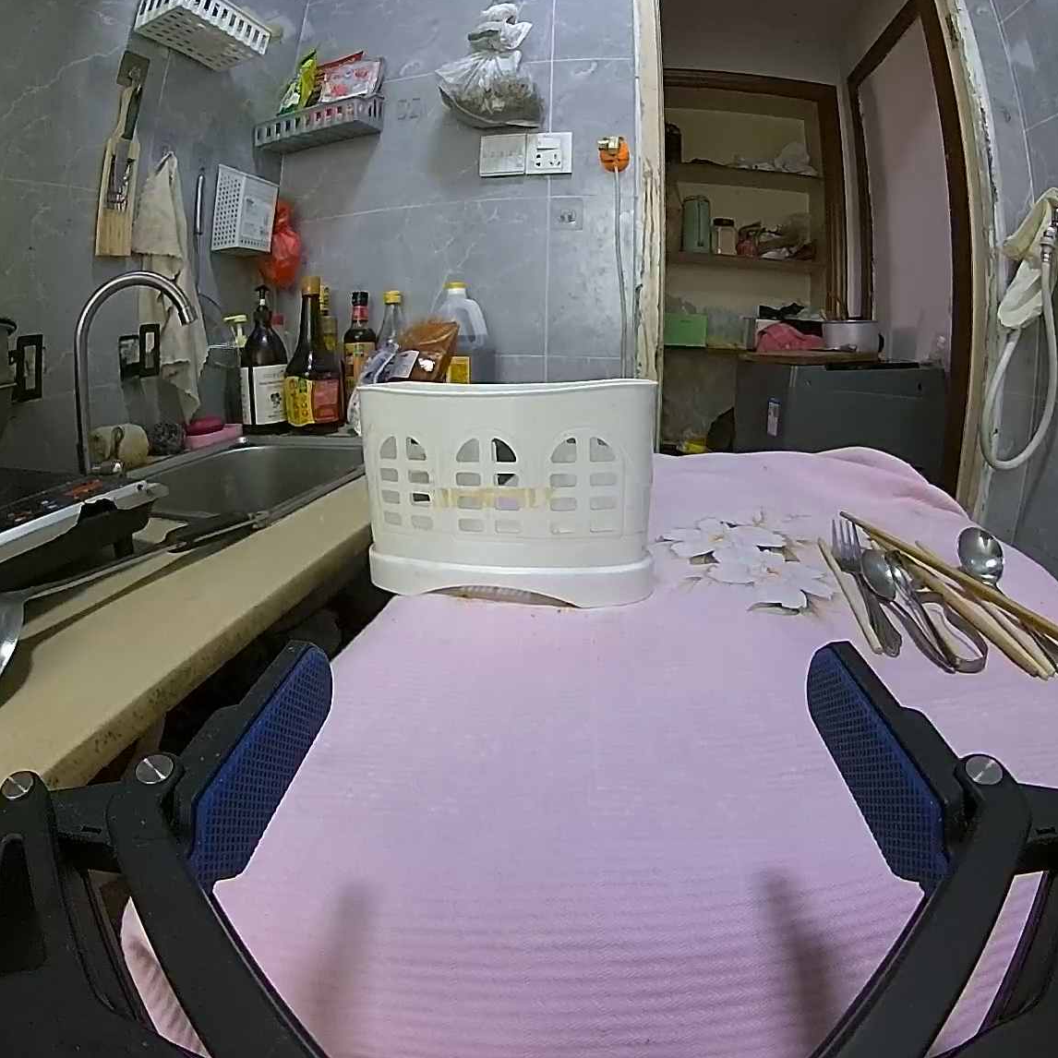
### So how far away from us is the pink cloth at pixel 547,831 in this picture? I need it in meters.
about 0.161 m

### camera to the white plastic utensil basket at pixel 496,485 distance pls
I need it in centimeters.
about 32.0 cm

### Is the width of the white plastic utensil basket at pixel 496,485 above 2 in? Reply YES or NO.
YES

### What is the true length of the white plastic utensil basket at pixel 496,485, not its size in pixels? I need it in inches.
about 6.9 in

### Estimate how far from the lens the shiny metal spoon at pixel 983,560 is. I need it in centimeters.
about 31.9 cm

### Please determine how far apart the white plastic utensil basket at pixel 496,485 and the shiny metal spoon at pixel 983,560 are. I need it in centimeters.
about 34.1 cm

